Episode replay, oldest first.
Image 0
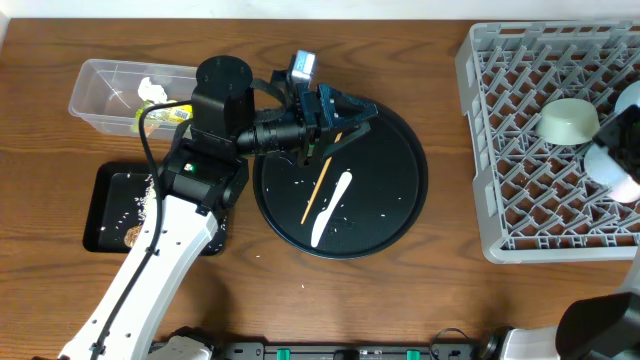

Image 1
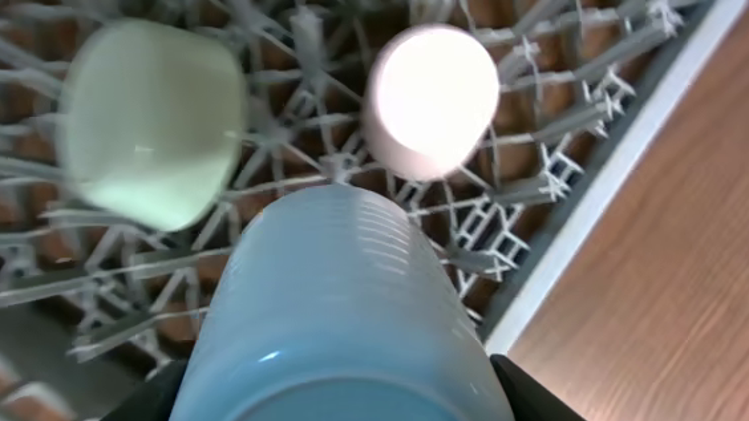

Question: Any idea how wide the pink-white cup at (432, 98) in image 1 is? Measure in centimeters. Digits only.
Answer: 6.1

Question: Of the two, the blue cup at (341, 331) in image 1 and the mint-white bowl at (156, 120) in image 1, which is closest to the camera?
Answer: blue cup

